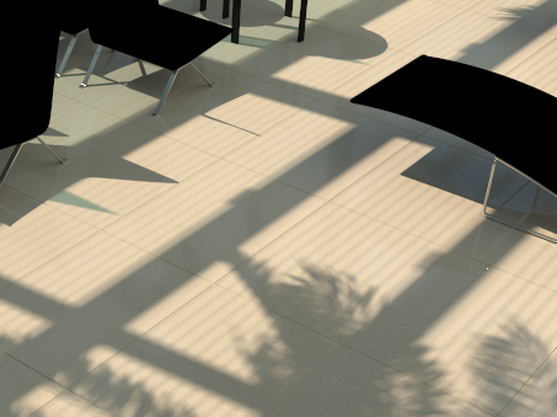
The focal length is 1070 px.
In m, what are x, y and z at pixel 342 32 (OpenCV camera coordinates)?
(0.49, -1.38, 8.84)

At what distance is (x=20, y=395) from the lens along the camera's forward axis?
4842mm

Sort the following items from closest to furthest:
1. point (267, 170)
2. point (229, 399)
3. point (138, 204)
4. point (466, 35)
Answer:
point (229, 399), point (138, 204), point (267, 170), point (466, 35)

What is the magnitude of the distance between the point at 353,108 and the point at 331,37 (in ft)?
4.14

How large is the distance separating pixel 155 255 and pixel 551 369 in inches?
85.2

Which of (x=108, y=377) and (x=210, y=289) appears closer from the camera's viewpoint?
(x=108, y=377)

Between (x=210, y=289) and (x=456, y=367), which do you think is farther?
(x=210, y=289)

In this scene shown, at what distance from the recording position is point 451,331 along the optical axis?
5.52 m

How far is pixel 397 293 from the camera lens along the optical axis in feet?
18.9

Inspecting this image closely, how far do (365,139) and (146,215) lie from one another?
174 cm

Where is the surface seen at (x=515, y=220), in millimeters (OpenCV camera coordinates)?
(1388, 85, 6505)

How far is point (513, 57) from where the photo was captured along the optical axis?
8603 mm

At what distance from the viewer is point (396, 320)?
5.57 metres

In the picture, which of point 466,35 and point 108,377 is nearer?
point 108,377

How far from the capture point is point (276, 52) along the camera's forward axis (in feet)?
27.6

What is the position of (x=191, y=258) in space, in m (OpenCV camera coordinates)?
(-0.48, 0.28, 5.92)

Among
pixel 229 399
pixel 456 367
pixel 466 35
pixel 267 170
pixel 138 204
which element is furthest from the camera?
pixel 466 35

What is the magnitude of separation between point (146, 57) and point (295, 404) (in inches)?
128

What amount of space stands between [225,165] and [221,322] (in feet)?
5.42

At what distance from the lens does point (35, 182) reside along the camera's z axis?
6.51m

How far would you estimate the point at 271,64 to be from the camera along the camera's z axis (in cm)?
822

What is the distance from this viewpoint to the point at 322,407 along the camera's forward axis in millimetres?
4937

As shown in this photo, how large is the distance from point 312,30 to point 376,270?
339cm
